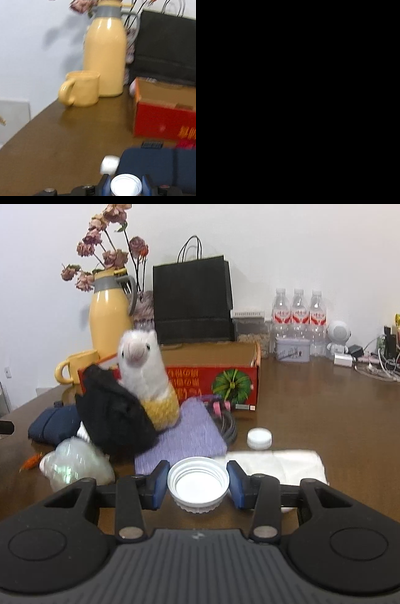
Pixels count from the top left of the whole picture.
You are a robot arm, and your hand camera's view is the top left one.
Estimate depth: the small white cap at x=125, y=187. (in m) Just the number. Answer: 0.124
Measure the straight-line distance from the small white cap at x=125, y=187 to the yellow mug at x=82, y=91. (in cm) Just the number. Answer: 35.5
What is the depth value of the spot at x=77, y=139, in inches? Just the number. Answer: 12.4
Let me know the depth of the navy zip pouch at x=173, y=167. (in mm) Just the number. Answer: 184
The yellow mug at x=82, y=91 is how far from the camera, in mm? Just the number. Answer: 463
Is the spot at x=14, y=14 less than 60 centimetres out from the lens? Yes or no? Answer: No
